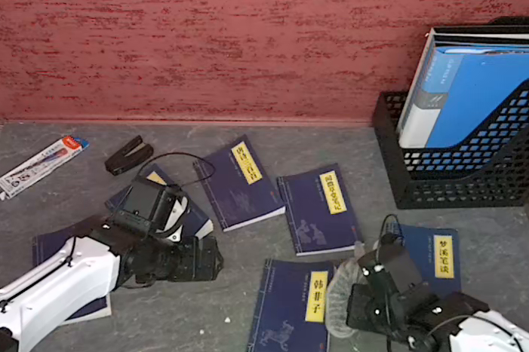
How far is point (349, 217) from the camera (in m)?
1.06
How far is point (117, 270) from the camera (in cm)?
62.7
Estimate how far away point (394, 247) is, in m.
0.71
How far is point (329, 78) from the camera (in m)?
1.16
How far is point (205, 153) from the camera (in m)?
1.17
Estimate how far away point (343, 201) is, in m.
1.07
